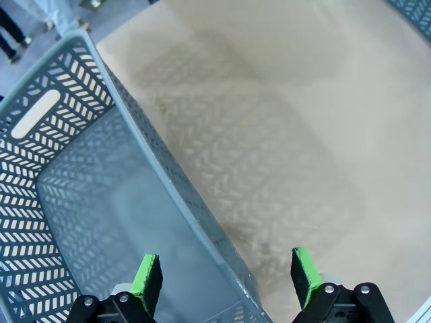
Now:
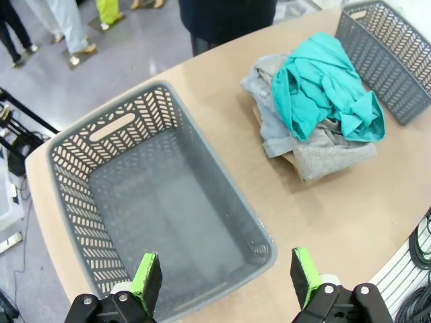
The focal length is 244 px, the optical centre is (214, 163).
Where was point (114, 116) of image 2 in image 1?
[30, 100]
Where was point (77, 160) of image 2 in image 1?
[12, 165]
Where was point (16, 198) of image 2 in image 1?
hidden
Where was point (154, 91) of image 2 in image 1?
[73, 50]
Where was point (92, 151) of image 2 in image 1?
[25, 150]
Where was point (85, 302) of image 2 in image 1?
on the gripper
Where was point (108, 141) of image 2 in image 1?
[39, 134]
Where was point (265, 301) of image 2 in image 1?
out of view
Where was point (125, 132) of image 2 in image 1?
[56, 117]
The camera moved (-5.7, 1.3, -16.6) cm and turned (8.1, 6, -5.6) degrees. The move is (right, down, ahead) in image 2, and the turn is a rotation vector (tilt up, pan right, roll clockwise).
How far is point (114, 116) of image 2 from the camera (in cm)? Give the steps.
In image 1: (30, 100)
Lens distortion: too large to triangulate
Depth ≈ 35.7 cm
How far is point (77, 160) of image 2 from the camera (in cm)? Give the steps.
In image 1: (12, 165)
Lens distortion: too large to triangulate
Depth ≈ 38.2 cm
